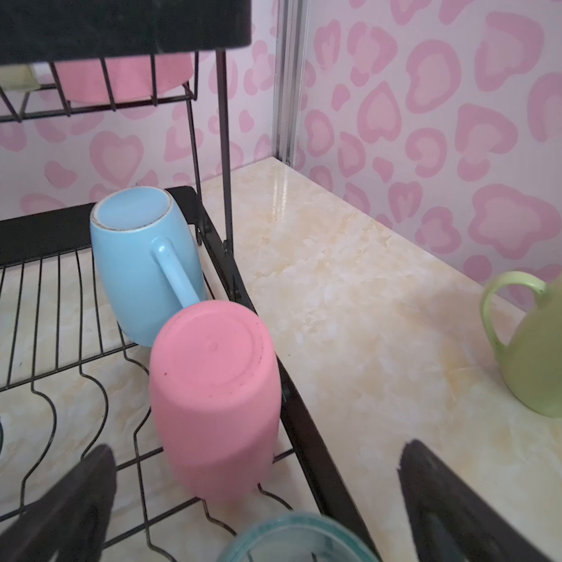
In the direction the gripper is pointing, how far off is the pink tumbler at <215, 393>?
3.9 cm forward.
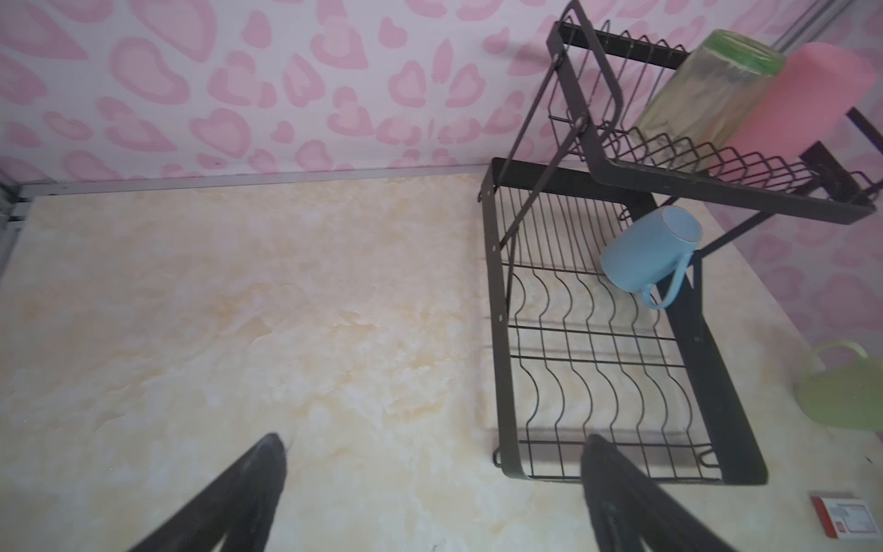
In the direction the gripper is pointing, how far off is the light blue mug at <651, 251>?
31.4 cm forward.
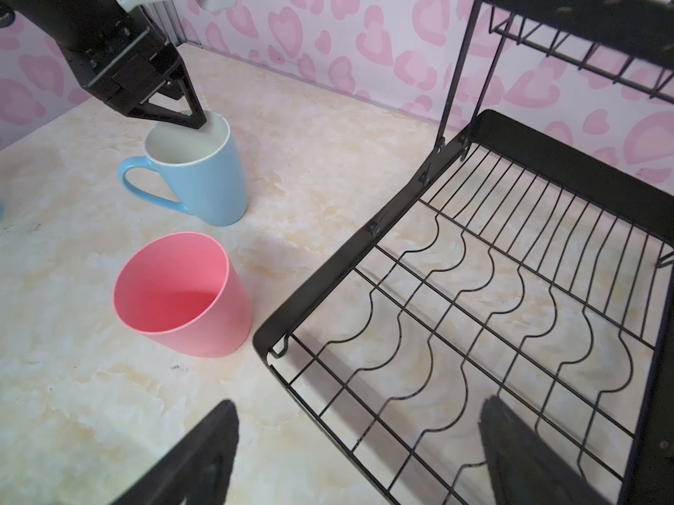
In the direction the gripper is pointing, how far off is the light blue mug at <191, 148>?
27.2 cm forward.
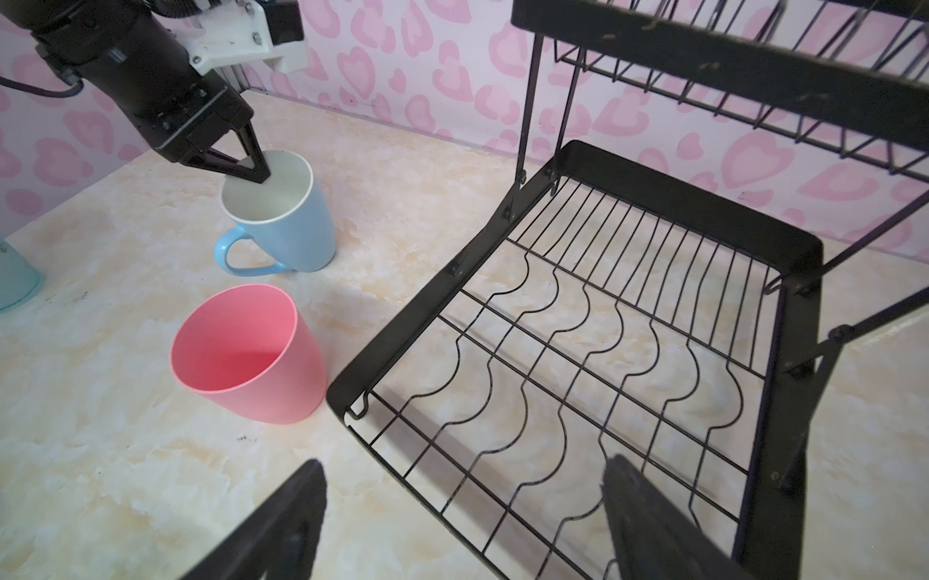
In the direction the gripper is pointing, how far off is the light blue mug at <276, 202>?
28.2 cm forward.
